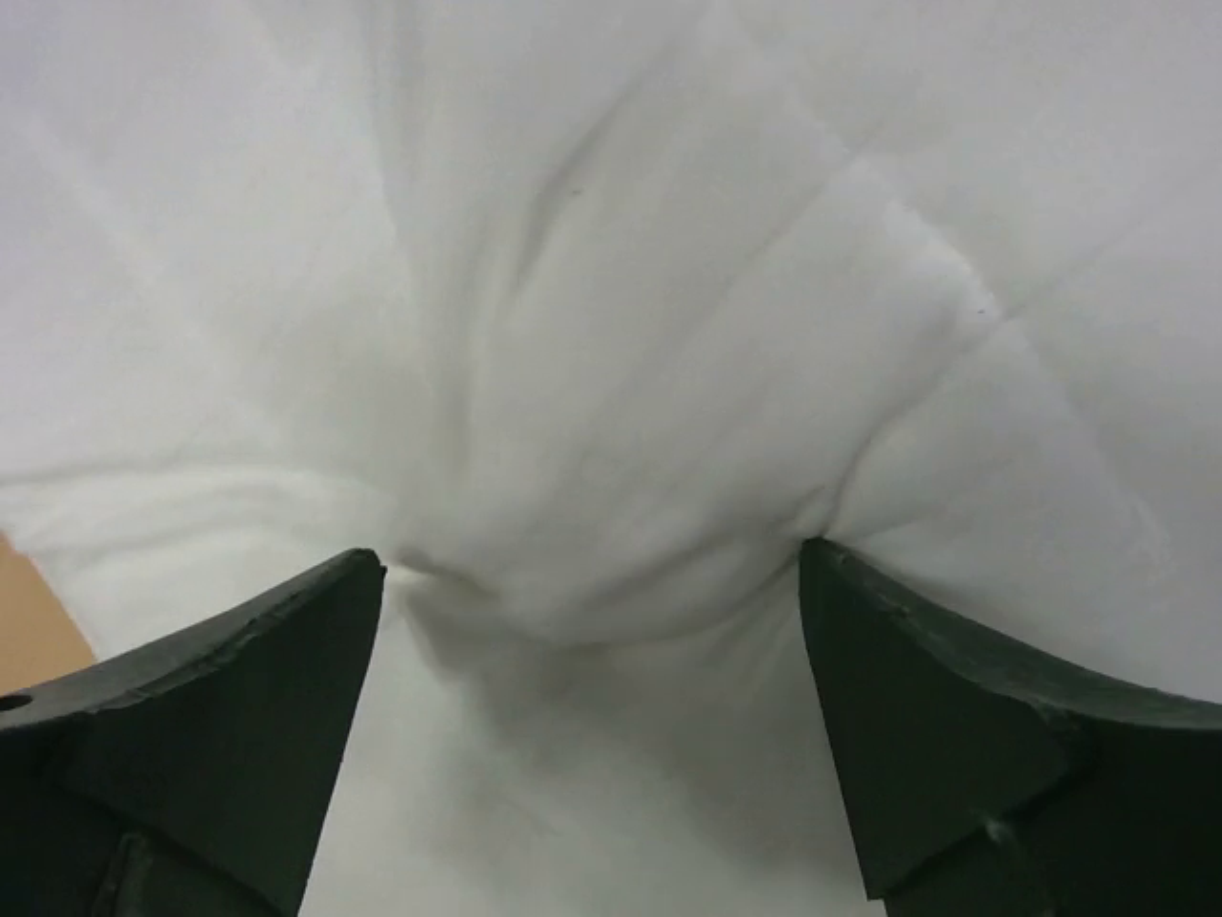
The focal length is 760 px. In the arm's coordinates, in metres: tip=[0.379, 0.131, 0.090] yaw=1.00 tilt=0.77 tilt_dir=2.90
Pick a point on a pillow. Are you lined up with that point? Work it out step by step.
Pillow: at (671, 289)
Going straight down, the gripper lands at: (588, 561)
Offset right in the picture ~ 0.017 m
Offset up in the picture ~ 0.053 m
Picture right, in the arm's axes = (cos(yaw), sin(yaw)) = (cos(1.00), sin(1.00)) = (0.540, 0.841)
Picture up, in the arm's axes = (-sin(yaw), cos(yaw)) = (-0.841, 0.540)
Move = offset right * picture right + offset up * picture up = 0.017 * (0.540, 0.841) + 0.053 * (-0.841, 0.540) = (-0.035, 0.043) m
New position = tip + move = (0.379, 0.131) + (-0.035, 0.043) = (0.344, 0.174) m
Distance to move = sqrt((-0.035)**2 + 0.043**2) = 0.055 m
Lined up (within 0.02 m)? 0.055 >= 0.02, so no
